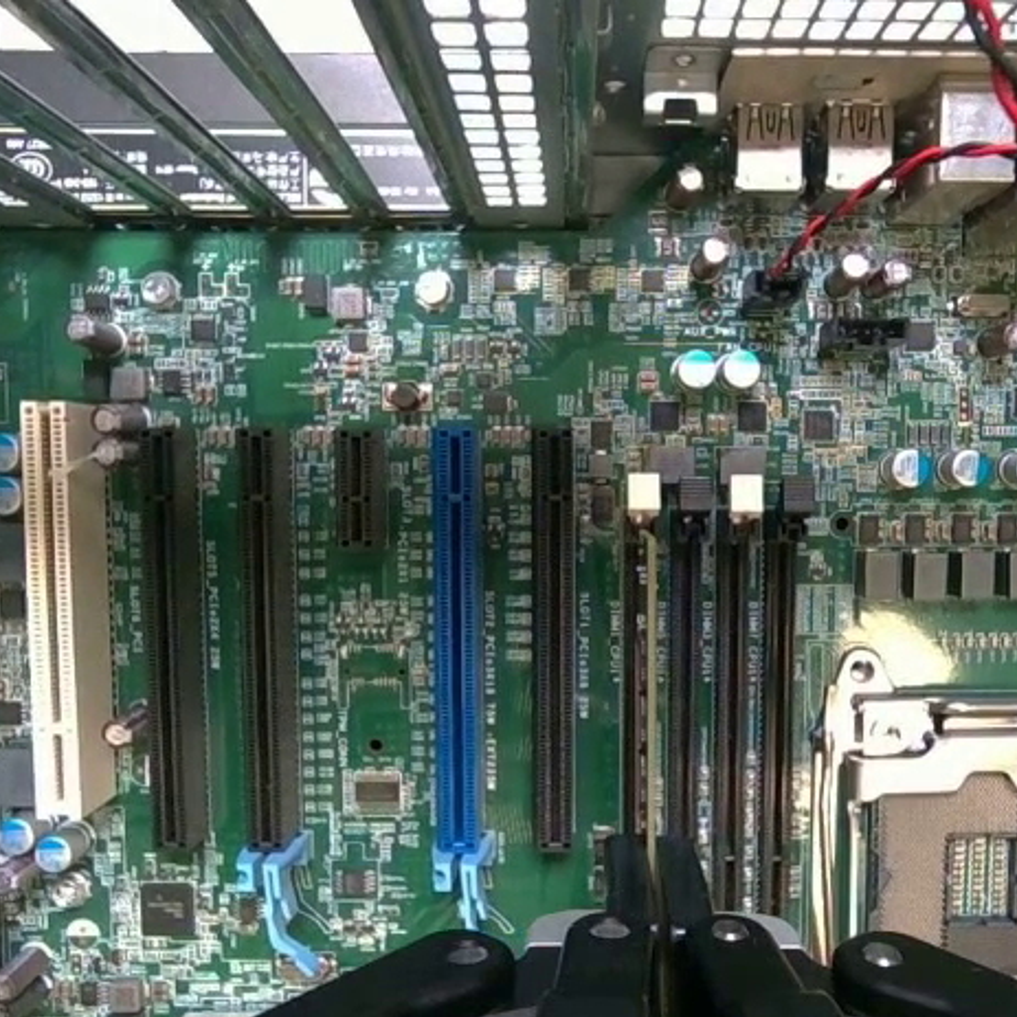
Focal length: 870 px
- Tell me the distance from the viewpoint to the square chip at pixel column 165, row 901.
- 0.194 m.
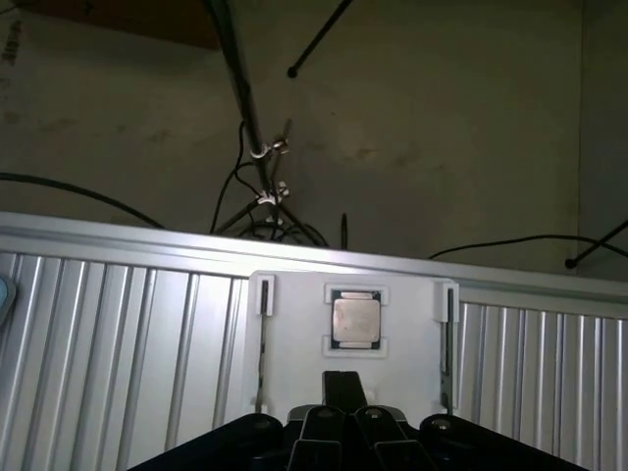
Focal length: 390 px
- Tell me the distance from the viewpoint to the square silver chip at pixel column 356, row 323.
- 0.344 m.
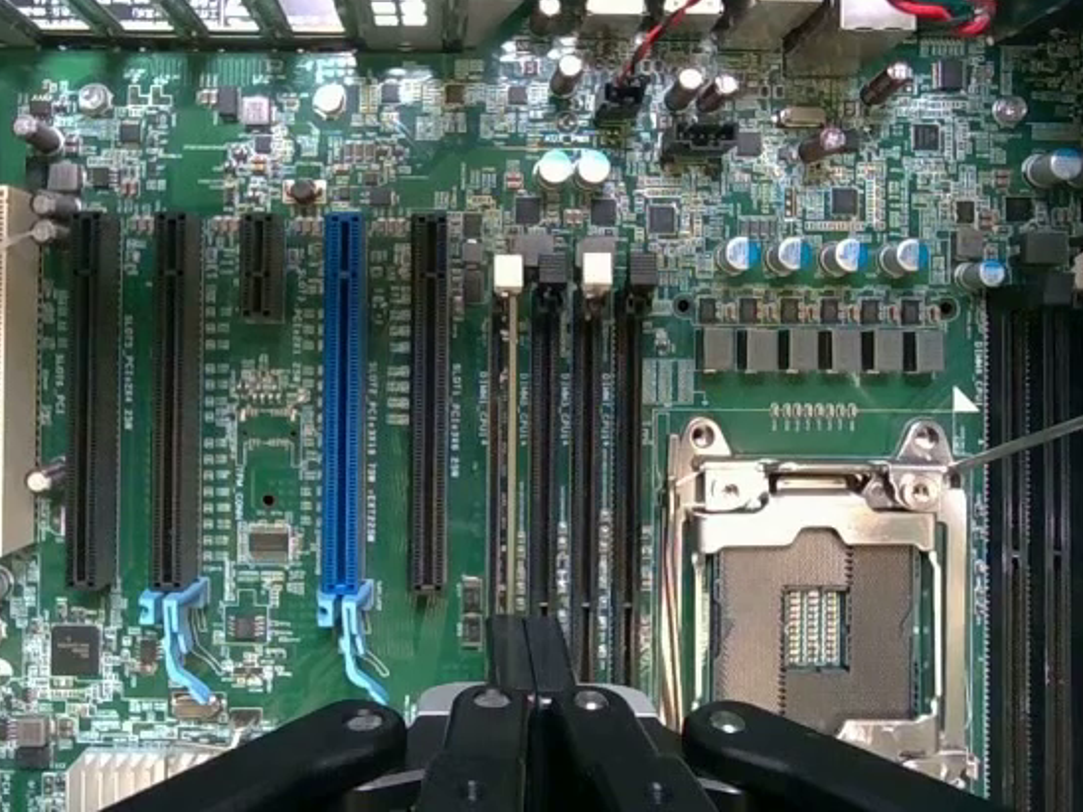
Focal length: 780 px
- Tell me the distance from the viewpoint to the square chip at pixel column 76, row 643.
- 0.192 m.
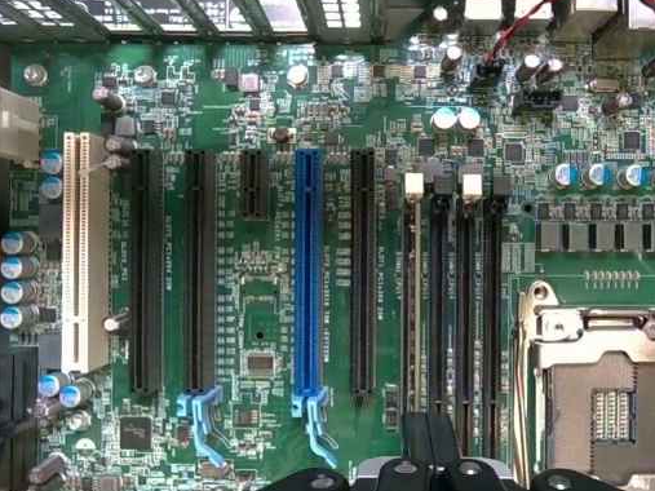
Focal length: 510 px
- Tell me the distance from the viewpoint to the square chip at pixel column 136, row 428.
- 0.195 m.
